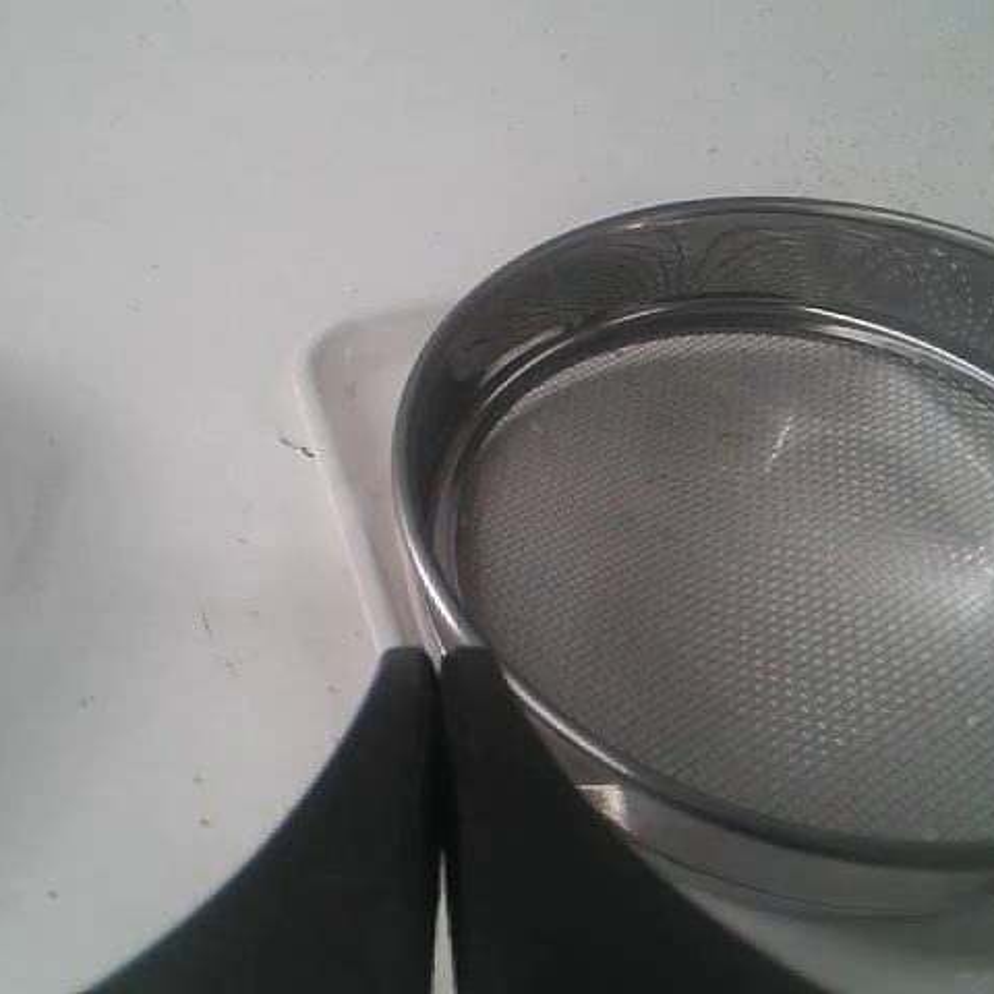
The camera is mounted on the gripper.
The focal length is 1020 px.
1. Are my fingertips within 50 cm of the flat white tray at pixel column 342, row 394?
Yep.
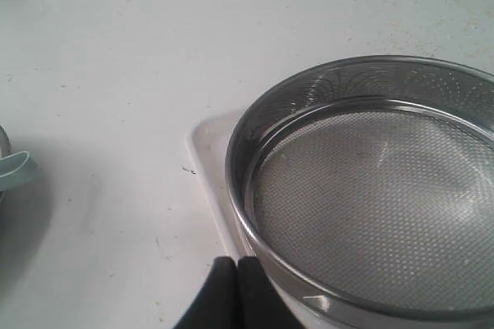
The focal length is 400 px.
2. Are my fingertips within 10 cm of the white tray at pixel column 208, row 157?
Nope.
